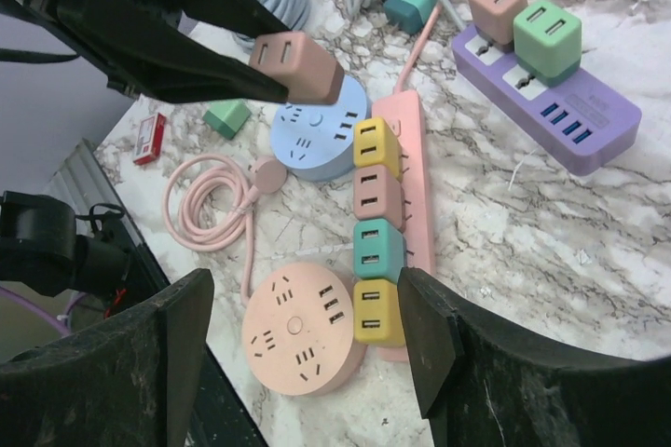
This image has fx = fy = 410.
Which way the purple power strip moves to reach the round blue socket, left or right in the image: left.
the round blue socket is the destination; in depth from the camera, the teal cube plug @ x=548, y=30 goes farther
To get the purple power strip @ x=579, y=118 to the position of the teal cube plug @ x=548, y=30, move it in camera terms 0.031 m to the left, 0.054 m up and 0.017 m back.
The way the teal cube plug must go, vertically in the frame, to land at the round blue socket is down.
